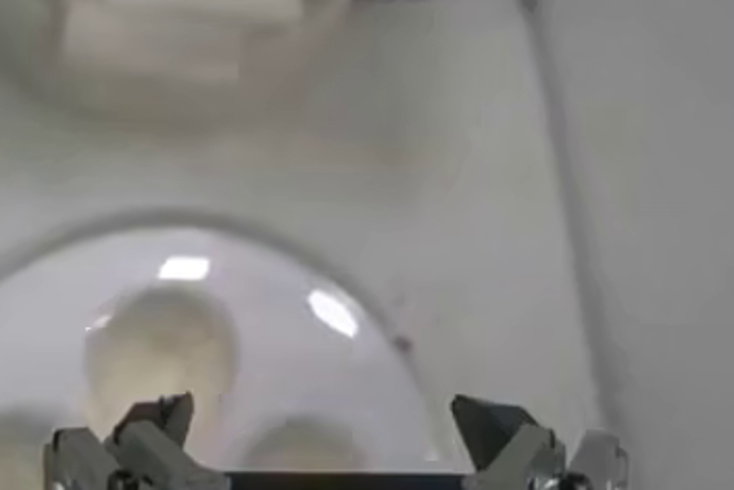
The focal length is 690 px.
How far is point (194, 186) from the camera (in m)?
0.416
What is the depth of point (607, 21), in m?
0.520
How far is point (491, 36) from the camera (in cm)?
50.7
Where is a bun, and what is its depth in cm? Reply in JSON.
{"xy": [161, 345], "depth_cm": 38.4}
